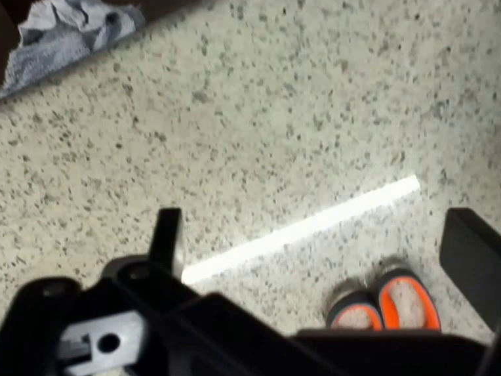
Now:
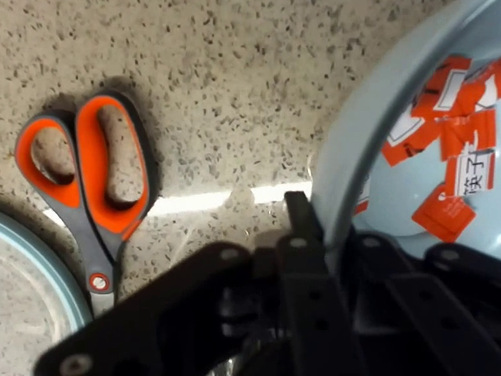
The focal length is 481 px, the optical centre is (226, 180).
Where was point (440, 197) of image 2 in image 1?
out of view
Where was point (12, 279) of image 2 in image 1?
out of view
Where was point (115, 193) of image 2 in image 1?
hidden
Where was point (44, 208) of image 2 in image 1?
hidden
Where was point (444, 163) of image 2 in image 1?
out of view
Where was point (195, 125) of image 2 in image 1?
hidden
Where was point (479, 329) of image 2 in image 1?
on the gripper
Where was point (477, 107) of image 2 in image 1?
out of view
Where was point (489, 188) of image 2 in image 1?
out of view
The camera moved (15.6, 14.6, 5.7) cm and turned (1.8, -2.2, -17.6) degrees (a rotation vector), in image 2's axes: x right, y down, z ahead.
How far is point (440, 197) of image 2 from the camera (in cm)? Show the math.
Match in image 1: out of view, so can't triangulate
Depth: about 19.9 cm
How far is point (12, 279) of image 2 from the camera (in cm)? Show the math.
Match in image 1: out of view, so can't triangulate
Depth: about 29.9 cm
